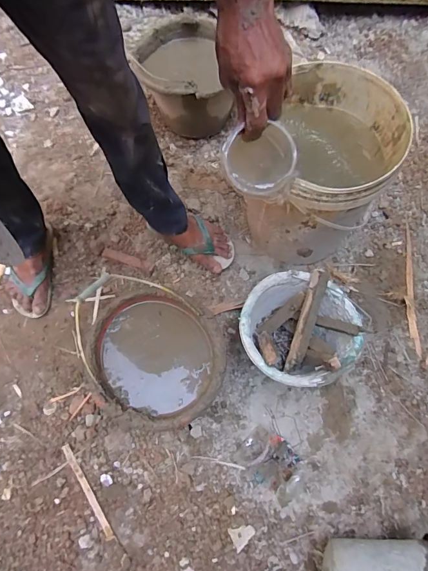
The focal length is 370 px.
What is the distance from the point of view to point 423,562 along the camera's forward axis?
670 millimetres

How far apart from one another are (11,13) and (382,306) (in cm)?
97.1

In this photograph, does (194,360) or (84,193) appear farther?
(84,193)

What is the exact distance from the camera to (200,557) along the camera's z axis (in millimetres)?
821

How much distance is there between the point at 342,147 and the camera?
2.839 feet

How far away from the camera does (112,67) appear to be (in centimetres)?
56.3

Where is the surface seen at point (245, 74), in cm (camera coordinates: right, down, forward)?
(3.4, -22.8, 40.8)

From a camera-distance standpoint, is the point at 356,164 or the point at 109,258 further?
the point at 109,258

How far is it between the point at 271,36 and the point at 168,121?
817 millimetres

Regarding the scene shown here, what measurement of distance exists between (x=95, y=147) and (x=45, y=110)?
0.760 feet

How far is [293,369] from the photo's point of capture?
89.7cm

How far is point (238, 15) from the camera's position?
0.39 m

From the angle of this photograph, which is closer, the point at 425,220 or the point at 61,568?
the point at 61,568

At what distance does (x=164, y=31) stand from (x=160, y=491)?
1.24 meters

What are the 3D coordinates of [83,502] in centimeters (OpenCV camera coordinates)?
(-30.4, 50.7, 86.4)

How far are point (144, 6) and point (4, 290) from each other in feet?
3.48

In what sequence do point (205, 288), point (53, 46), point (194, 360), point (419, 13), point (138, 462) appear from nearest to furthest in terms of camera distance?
1. point (53, 46)
2. point (194, 360)
3. point (138, 462)
4. point (205, 288)
5. point (419, 13)

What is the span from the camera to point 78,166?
113.7 cm

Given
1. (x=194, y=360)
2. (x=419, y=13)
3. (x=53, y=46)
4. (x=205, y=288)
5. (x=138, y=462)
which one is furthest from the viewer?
(x=419, y=13)

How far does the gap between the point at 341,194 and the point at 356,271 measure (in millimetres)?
410

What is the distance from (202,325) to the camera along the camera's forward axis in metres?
0.80

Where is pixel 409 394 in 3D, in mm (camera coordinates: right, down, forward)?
(485, 270, 921)

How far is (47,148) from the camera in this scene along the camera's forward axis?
3.807ft
